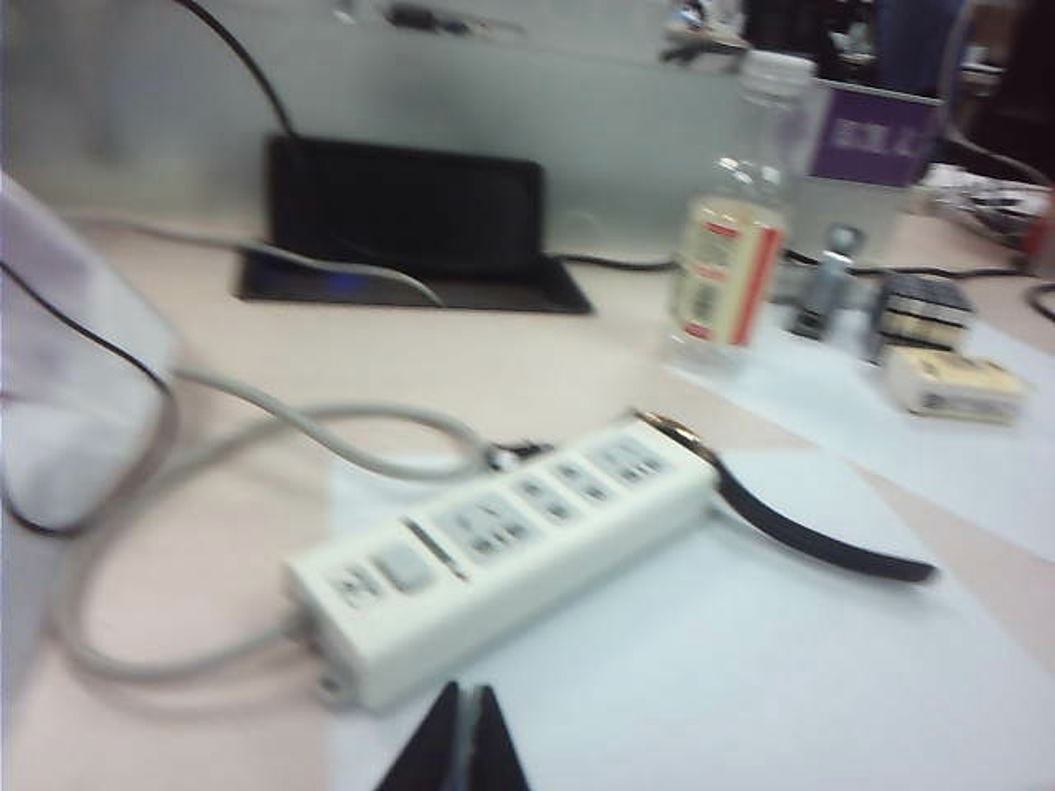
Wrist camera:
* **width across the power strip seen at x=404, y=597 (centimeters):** 6.1
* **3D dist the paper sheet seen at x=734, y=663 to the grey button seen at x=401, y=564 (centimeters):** 14.1
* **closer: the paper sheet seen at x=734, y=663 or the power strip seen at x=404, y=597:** power strip
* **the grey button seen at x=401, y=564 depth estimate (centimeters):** 27.4
